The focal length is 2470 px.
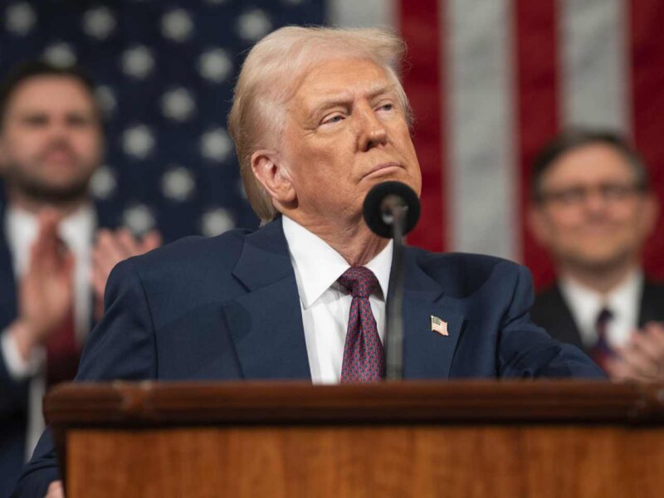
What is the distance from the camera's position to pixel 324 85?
183 inches

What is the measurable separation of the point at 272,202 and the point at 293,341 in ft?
2.78

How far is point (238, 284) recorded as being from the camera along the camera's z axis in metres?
4.34

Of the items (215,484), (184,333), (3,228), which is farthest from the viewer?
(3,228)

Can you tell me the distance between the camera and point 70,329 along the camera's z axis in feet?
24.1

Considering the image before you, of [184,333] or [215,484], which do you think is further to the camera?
[184,333]

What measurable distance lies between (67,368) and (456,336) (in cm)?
309

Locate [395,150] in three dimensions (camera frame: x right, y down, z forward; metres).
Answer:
(0.12, -0.18, 4.51)

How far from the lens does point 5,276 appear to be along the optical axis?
25.1ft

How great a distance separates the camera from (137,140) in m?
8.59

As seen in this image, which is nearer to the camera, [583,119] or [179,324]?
[179,324]

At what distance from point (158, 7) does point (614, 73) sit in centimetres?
166

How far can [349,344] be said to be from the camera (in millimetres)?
4203

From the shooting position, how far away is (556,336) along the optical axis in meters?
8.04

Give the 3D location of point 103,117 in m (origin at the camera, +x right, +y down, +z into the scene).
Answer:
(-0.78, -0.45, 8.47)

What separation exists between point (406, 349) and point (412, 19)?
194 inches

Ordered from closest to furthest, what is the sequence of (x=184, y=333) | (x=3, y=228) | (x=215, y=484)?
1. (x=215, y=484)
2. (x=184, y=333)
3. (x=3, y=228)

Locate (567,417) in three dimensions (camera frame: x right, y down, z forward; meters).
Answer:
(0.27, 0.19, 2.85)

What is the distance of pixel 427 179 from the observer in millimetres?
8953

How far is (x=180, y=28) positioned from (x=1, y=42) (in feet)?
2.13

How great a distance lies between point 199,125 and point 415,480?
5.94 metres

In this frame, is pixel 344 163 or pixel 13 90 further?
pixel 13 90

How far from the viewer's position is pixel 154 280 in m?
4.28
